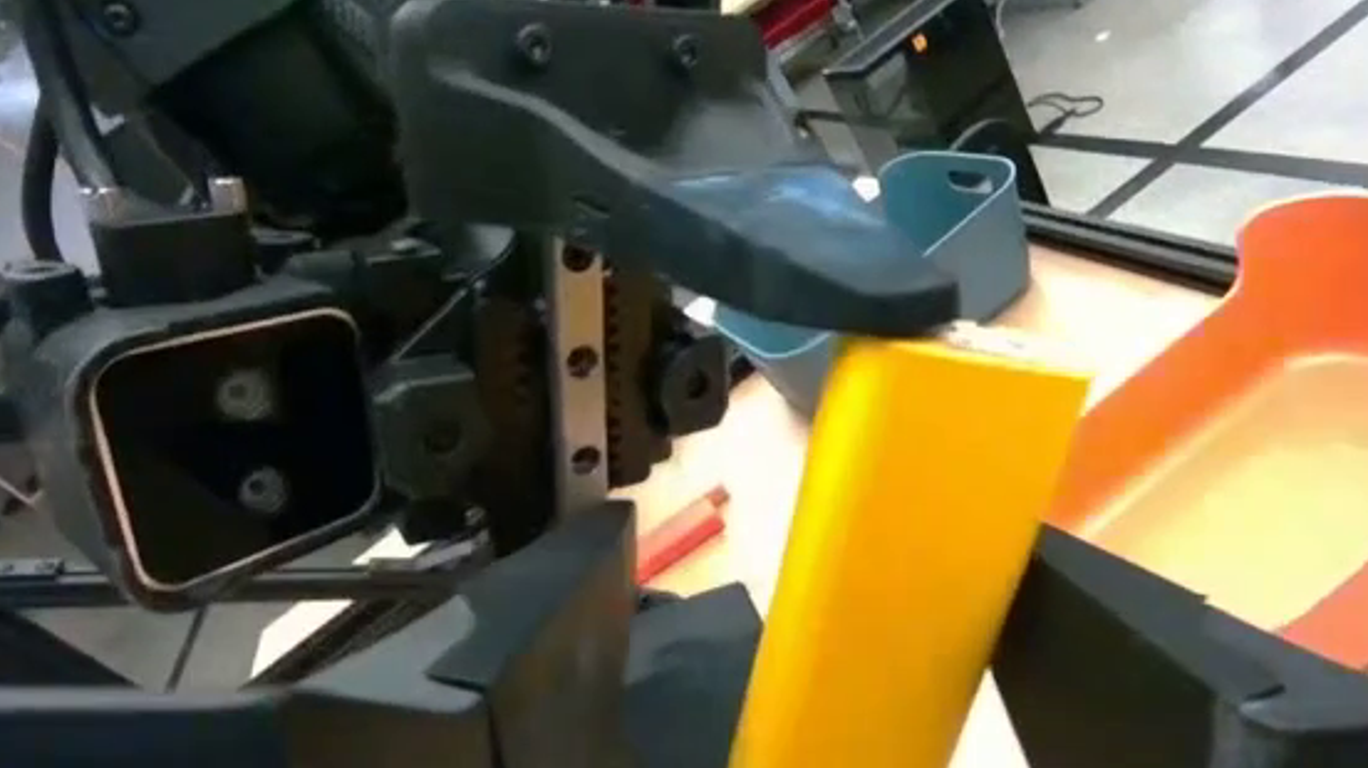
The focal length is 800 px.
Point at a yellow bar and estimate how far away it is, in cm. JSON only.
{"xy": [945, 419], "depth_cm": 7.6}
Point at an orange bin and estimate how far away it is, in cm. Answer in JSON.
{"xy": [1292, 474], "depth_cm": 33.2}
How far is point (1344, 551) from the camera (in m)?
0.300
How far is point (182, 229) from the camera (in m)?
0.130
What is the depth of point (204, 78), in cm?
16.9
